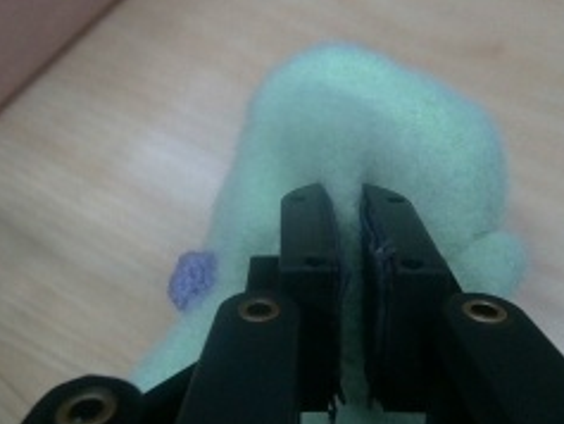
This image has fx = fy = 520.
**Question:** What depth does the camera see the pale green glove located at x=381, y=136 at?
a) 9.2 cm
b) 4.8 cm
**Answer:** a) 9.2 cm

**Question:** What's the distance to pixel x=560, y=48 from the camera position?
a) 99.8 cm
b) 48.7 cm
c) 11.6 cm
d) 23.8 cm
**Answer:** d) 23.8 cm

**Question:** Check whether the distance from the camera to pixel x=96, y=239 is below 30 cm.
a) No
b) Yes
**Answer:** b) Yes

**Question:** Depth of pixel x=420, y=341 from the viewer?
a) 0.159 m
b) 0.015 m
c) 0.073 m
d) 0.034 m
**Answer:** c) 0.073 m

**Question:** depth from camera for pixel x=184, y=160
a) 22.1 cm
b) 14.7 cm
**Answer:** a) 22.1 cm

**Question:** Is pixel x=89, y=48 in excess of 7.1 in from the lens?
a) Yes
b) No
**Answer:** a) Yes

